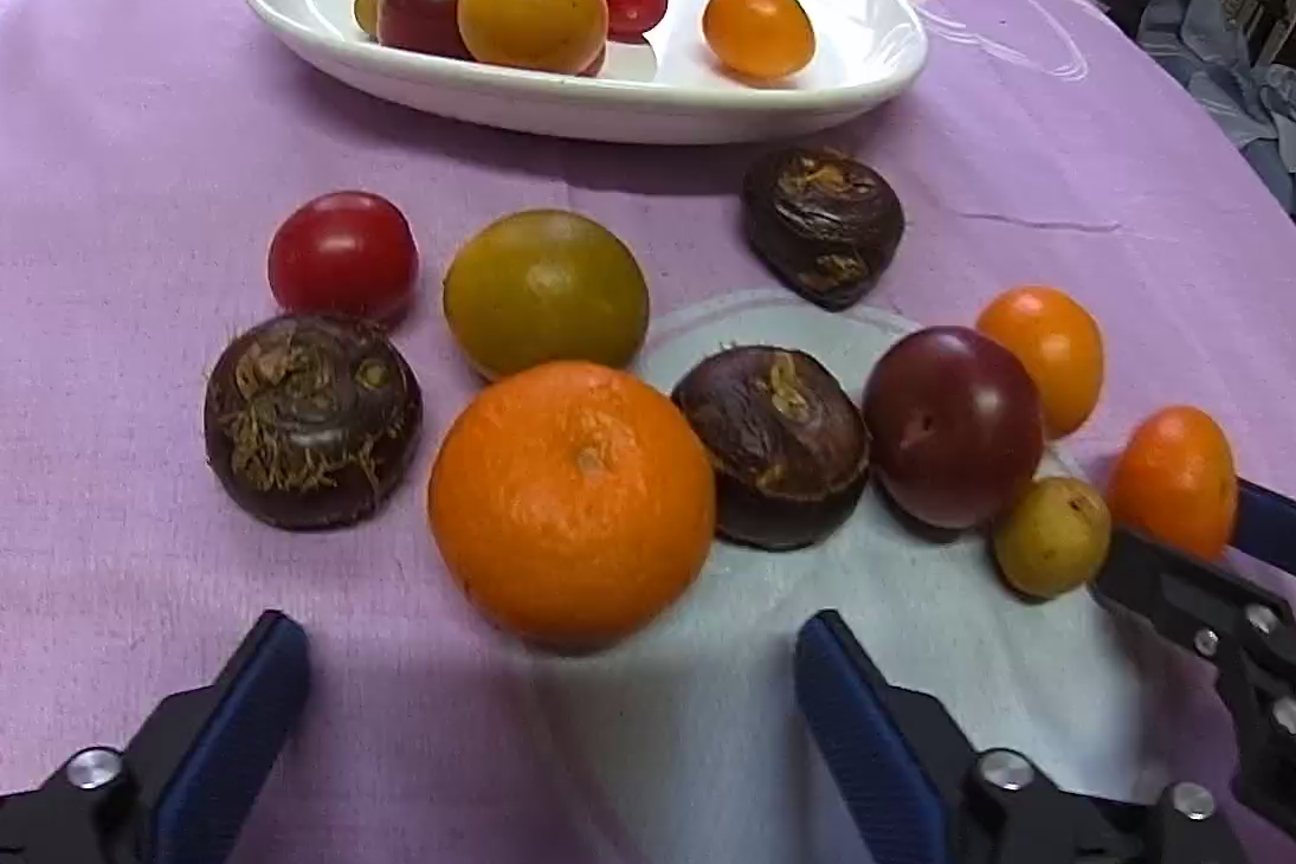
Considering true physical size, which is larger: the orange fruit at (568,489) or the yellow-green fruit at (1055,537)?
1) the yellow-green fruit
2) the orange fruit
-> 2)
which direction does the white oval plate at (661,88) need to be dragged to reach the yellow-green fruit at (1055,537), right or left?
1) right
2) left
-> 1)
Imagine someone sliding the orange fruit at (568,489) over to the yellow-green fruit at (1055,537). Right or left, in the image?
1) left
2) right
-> 2)
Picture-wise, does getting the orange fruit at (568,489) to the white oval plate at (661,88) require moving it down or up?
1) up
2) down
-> 1)
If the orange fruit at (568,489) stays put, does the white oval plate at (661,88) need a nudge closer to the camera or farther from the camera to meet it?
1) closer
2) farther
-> 1)
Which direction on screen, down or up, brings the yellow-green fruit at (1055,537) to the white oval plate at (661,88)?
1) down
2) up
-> 2)
